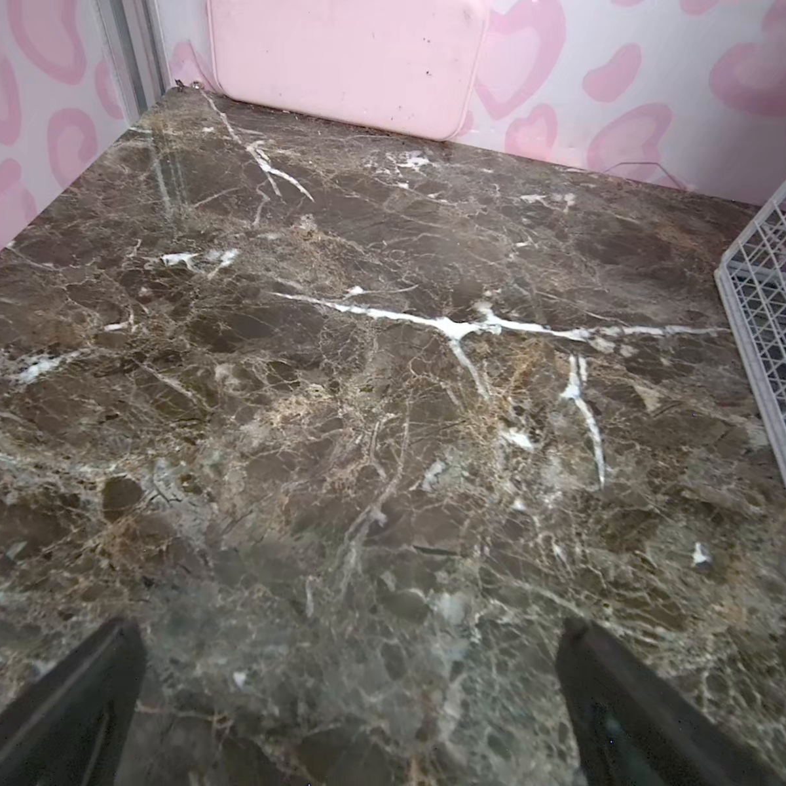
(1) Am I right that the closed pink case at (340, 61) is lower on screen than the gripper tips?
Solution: No.
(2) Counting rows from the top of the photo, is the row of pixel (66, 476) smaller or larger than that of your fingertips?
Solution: Smaller.
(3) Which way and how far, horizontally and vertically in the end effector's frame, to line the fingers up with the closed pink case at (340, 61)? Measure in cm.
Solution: Left by 0.7 cm, up by 14.7 cm.
